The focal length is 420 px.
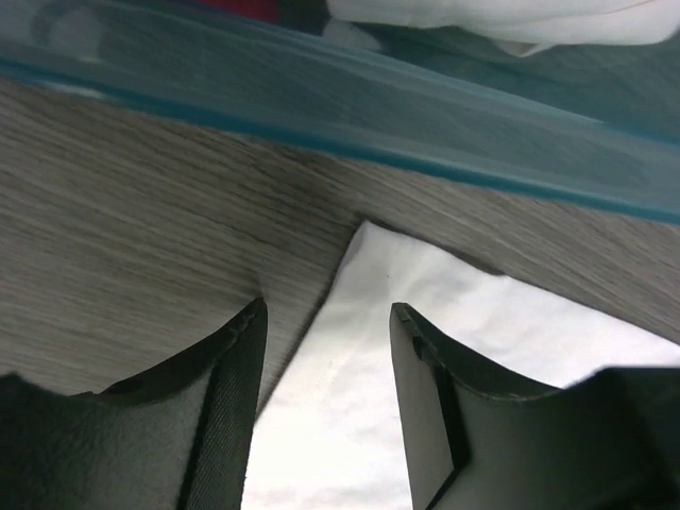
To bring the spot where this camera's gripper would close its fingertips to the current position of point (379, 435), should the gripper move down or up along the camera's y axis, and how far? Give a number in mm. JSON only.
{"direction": "down", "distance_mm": 66}

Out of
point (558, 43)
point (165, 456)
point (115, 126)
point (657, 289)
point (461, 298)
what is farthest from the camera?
point (657, 289)

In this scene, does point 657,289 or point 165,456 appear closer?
point 165,456

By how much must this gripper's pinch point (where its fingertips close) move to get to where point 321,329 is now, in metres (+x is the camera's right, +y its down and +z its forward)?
(-0.004, 0.010, 0.015)

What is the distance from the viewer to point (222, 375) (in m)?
0.085

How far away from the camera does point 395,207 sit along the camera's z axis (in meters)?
0.150

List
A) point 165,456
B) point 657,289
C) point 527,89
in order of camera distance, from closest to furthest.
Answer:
point 165,456, point 527,89, point 657,289

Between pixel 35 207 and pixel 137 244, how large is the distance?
3.0cm

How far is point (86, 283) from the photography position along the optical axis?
138mm

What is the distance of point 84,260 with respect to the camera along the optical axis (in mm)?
134

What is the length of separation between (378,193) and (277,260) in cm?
4.3

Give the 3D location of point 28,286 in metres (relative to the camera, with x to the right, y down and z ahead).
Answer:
(-0.101, 0.009, 0.134)

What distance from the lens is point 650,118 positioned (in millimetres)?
157

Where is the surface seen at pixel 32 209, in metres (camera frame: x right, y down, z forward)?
(-0.093, -0.014, 0.125)

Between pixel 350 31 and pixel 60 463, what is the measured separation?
121 mm

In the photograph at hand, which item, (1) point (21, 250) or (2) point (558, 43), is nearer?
(2) point (558, 43)

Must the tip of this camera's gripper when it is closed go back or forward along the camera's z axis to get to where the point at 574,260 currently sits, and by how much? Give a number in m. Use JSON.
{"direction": "forward", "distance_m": 0.029}

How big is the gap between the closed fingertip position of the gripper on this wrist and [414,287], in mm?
37

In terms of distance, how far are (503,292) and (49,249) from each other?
0.168 m

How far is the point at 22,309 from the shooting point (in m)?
0.137

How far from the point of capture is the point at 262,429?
18.0cm

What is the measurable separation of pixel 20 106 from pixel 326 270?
4.08 inches

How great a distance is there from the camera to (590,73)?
0.474 feet

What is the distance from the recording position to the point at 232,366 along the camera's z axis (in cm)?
9.4

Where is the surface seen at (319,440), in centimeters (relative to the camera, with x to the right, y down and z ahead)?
(-1.0, 8.4, 19.0)

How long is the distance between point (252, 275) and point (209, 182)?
36 mm

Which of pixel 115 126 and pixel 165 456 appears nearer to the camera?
pixel 165 456
